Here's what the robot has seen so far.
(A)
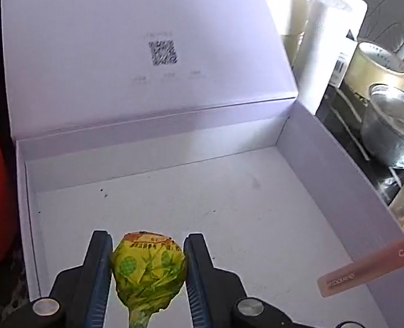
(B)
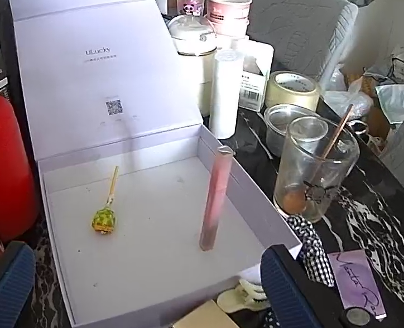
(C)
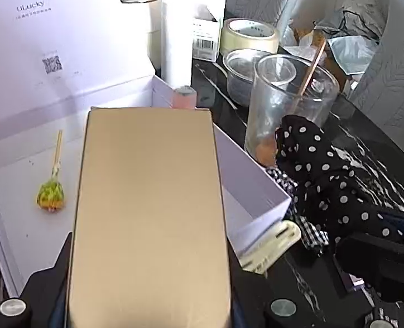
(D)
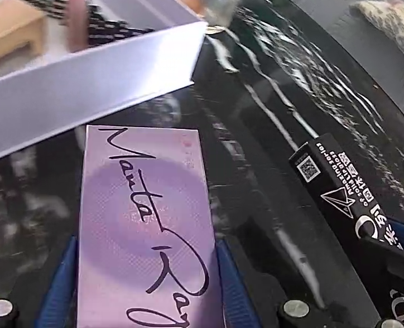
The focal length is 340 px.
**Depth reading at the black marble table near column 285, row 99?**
about 0.298 metres

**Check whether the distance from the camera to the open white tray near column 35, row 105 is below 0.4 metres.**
yes

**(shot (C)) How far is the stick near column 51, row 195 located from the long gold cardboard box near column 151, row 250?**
about 0.229 metres

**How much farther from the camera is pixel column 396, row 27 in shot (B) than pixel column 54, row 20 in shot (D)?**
1.725 metres

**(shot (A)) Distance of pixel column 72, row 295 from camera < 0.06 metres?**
no

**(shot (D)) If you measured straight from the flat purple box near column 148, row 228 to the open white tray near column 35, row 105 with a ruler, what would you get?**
about 0.108 metres

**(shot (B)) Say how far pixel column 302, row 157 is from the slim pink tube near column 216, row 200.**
about 0.105 metres

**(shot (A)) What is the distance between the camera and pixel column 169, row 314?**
about 0.194 metres

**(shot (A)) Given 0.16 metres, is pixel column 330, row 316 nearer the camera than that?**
no

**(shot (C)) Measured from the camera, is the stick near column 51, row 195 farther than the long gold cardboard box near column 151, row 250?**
yes

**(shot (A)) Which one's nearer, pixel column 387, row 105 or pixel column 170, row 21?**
pixel column 170, row 21

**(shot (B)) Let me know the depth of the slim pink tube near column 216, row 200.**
about 0.318 metres

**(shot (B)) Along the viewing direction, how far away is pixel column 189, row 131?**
about 0.456 metres

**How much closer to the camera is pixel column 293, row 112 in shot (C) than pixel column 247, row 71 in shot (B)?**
0.277 metres

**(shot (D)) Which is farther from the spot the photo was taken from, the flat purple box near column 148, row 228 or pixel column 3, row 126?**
pixel column 3, row 126

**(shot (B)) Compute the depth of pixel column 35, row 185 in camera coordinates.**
about 0.394 metres

